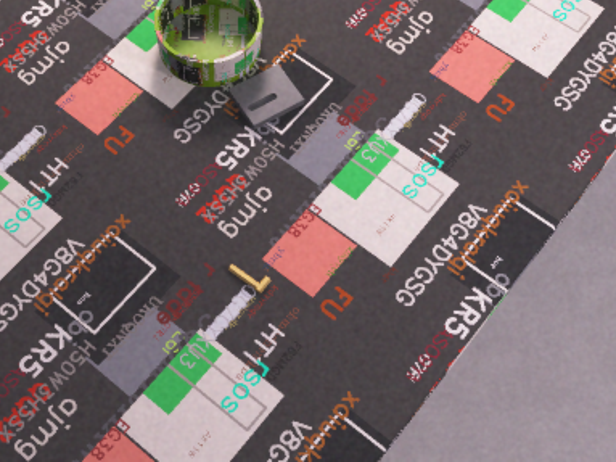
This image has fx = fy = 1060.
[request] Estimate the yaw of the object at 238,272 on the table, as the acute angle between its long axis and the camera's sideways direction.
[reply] 36 degrees
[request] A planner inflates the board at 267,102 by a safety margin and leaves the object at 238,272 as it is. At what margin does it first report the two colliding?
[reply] 149 mm
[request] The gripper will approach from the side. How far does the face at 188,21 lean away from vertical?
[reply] 89 degrees
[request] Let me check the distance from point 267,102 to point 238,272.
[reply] 191 mm
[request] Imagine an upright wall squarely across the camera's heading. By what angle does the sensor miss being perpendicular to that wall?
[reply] 25 degrees
